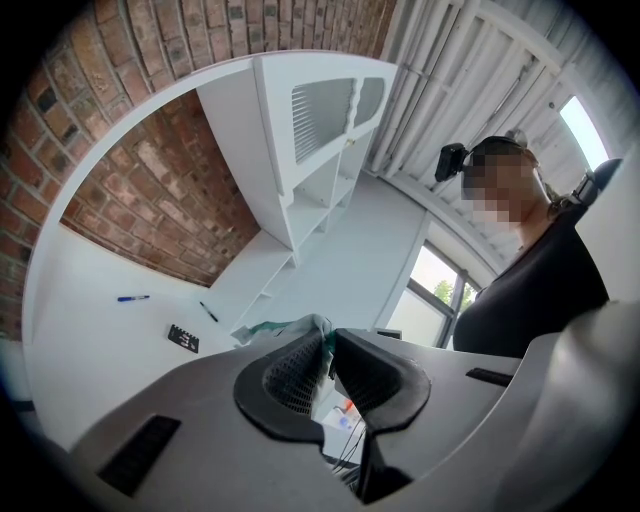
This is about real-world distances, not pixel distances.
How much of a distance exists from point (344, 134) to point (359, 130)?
123 millimetres

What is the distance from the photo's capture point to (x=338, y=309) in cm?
112.2

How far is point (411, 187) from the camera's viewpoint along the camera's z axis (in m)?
1.574

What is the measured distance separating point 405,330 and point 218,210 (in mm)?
1919

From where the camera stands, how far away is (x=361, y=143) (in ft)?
2.369

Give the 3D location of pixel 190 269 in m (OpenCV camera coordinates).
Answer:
(-0.646, 0.068, 0.590)

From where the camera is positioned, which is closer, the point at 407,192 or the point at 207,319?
the point at 207,319

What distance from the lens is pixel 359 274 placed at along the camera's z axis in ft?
4.083

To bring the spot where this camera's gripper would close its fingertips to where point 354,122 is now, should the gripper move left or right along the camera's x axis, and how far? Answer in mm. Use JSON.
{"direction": "right", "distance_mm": 100}

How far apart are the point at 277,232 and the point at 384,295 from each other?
3.350 feet

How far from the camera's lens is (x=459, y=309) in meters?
1.517

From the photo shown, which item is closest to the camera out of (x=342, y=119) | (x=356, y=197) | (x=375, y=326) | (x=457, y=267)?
(x=342, y=119)

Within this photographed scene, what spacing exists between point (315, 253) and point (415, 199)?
1430 mm

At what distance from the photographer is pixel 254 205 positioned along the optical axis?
575mm

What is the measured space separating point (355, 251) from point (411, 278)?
872 millimetres

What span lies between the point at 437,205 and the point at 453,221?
0.283 metres

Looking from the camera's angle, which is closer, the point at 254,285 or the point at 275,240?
the point at 254,285

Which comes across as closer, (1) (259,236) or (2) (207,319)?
(2) (207,319)

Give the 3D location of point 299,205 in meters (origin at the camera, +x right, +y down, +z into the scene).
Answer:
(-0.144, -0.290, 0.846)

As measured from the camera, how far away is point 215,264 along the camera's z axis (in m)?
0.745

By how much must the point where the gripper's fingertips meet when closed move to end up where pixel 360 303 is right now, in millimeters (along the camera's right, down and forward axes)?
(283, 335, 1059)

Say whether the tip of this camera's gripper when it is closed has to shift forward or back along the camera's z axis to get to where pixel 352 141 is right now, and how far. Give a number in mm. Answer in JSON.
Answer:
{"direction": "forward", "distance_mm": 351}

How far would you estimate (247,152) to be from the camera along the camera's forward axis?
0.992 ft

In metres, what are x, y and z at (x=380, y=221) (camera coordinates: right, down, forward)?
(0.574, -0.347, 1.475)

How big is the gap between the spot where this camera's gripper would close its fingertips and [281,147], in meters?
0.326

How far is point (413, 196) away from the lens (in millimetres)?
1617

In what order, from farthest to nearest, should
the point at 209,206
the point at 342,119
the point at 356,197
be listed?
the point at 356,197 → the point at 209,206 → the point at 342,119
